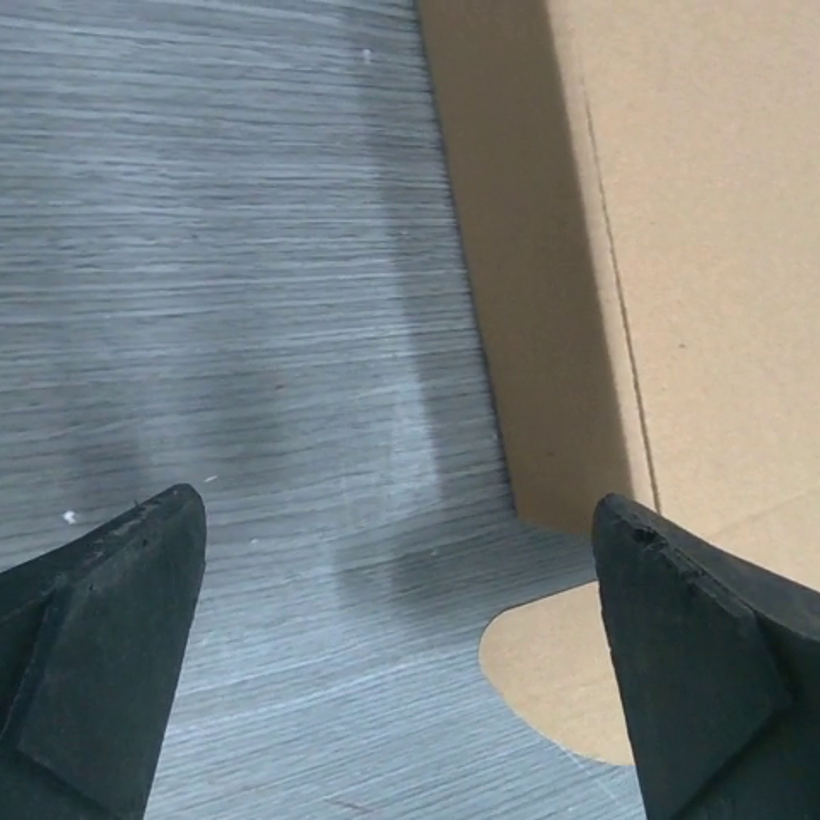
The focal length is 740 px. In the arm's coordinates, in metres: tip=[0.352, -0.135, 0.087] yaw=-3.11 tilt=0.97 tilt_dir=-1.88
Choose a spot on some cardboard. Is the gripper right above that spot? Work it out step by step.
Cardboard: at (783, 183)
Where the gripper would land: (289, 480)
Offset right in the picture ≈ 0.122 m
Offset up in the picture ≈ 0.083 m
Picture right, in the arm's axes = (cos(yaw), sin(yaw)) = (cos(-3.11), sin(-3.11)) = (-1.000, -0.032)
Picture up, in the arm's axes = (-sin(yaw), cos(yaw)) = (0.032, -1.000)
Move = offset right × picture right + offset up × picture up = 0.122 × (-1.000, -0.032) + 0.083 × (0.032, -1.000) = (-0.119, -0.087) m
New position = tip + move = (0.352, -0.135) + (-0.119, -0.087) = (0.233, -0.222) m
Distance to move = √((-0.119)² + (-0.087)²) = 0.147 m
Lined up (within 0.02 m)? 0.147 ≥ 0.02, so no
